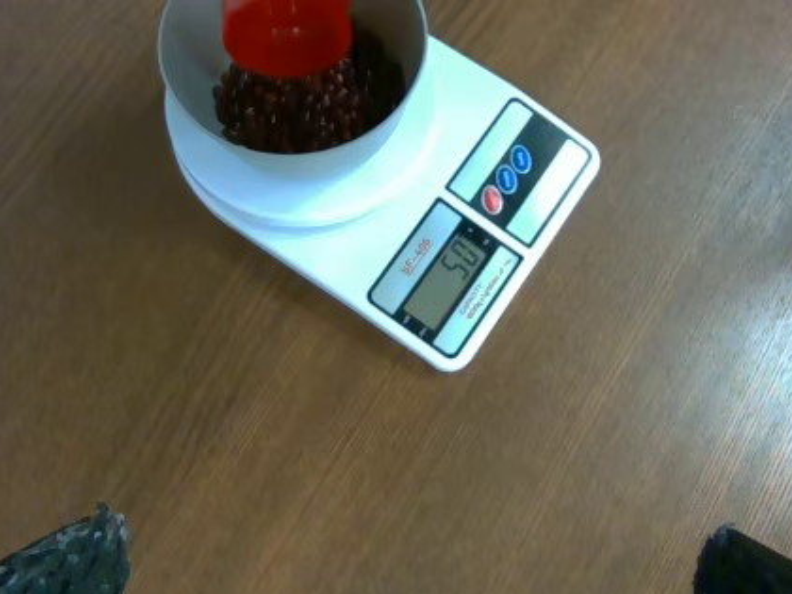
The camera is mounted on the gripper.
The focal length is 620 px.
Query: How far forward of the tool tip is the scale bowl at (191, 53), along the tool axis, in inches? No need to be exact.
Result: About 10 inches
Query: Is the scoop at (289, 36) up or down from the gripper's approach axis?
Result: Up
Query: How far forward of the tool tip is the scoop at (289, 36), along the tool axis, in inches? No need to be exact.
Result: About 9 inches
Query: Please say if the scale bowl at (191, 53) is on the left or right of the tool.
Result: Left
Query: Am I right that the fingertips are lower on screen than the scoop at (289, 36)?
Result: Yes
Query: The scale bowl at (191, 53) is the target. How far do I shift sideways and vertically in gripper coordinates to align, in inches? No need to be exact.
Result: Left: 4 inches / up: 3 inches
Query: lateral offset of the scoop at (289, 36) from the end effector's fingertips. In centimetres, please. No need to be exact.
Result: Left: 6 centimetres
